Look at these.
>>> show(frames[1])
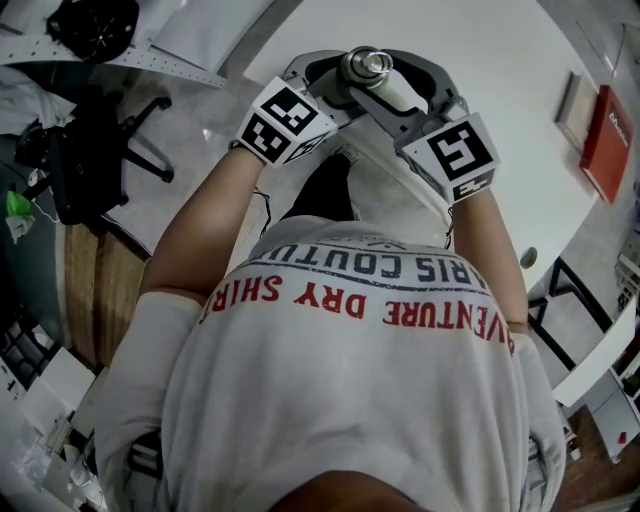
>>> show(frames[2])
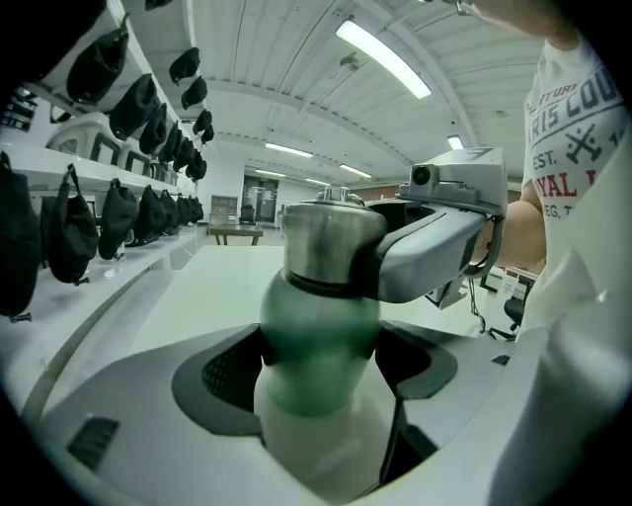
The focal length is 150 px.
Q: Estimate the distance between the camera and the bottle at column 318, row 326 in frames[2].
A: 7.2 cm
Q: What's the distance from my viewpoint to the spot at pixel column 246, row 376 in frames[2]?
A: 7.6 cm
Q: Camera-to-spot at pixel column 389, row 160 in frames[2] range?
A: 359.7 cm
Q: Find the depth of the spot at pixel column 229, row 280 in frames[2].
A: 25.5 cm
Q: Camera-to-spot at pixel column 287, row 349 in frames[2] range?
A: 7.7 cm
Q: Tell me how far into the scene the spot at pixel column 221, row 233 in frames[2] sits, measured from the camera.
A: 154.8 cm
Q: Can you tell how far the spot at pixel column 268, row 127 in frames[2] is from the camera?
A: 282.7 cm
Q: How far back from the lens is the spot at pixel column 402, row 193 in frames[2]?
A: 13.4 cm
